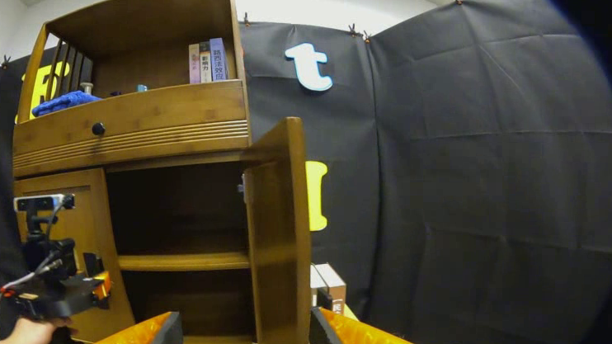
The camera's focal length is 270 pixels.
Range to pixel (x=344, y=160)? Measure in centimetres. 111 centimetres.
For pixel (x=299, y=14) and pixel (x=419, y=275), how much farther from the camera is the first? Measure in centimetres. 22 centimetres.
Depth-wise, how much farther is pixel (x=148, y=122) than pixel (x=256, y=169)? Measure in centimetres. 8 centimetres.
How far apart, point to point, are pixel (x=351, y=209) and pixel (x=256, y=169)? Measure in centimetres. 84 centimetres.
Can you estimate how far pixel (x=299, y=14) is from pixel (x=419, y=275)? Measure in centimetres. 145 centimetres.
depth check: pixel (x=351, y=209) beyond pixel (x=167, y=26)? Yes.
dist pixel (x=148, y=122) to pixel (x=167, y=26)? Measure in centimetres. 52 centimetres.
